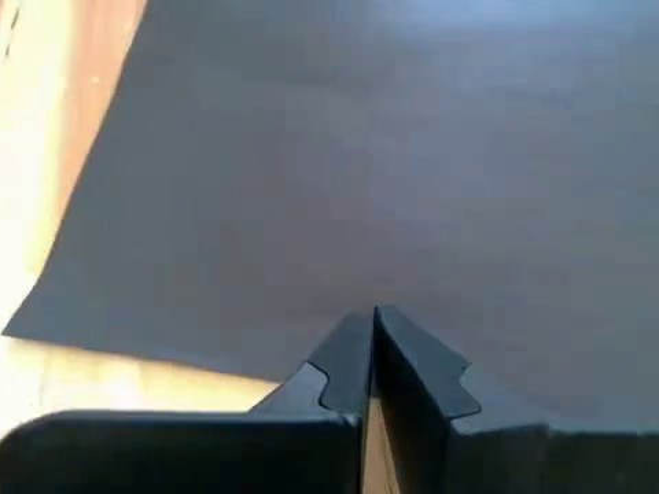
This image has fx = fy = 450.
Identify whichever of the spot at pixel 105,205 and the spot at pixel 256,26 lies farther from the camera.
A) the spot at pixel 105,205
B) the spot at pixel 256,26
B) the spot at pixel 256,26
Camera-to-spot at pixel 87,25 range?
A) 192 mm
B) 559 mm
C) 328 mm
A) 192 mm
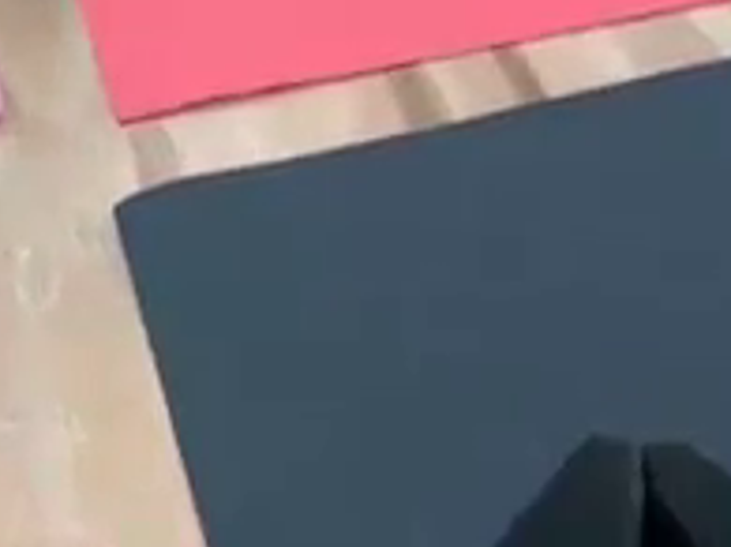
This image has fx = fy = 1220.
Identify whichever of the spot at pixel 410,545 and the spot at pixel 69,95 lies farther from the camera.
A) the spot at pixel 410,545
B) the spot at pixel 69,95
B) the spot at pixel 69,95
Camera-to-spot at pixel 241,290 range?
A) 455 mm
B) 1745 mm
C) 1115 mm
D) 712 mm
A) 455 mm
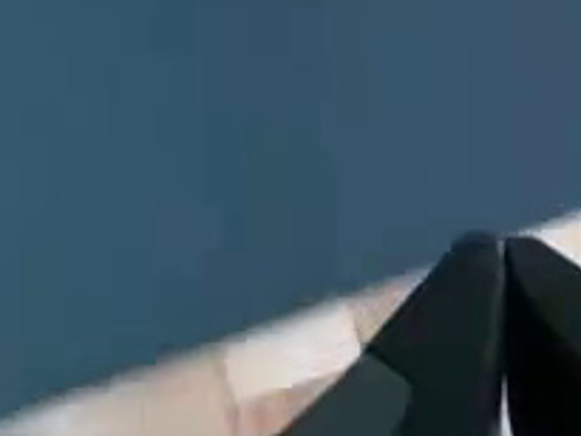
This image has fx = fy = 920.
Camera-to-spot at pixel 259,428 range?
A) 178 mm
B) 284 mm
B) 284 mm
